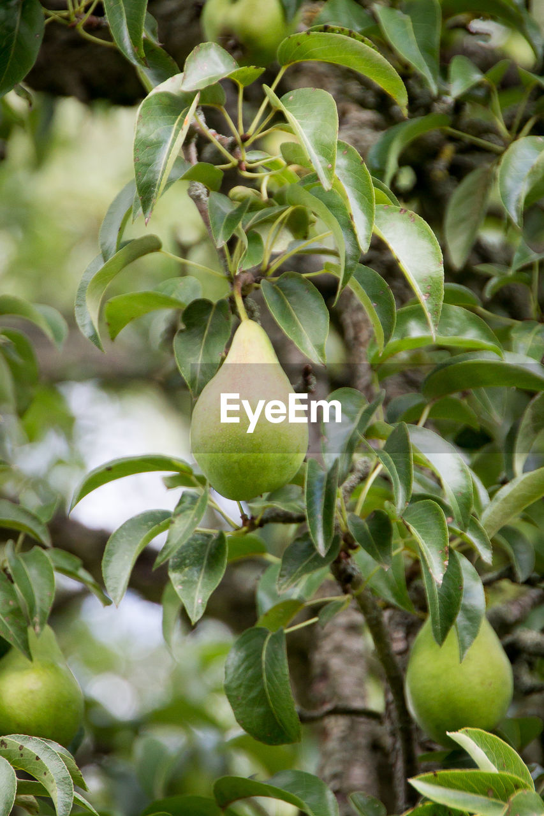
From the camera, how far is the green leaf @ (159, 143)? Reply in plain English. Roughly 644 millimeters.
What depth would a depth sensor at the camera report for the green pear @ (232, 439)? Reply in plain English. I'd estimate 669 millimeters.
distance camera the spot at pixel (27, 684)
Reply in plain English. Approximately 795 millimeters.
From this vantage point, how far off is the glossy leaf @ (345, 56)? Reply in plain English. Roughly 680 millimeters from the viewpoint.
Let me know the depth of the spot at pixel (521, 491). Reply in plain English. It's about 729 millimeters away.
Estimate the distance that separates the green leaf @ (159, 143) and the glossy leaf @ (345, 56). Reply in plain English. I'd say 115 millimeters.
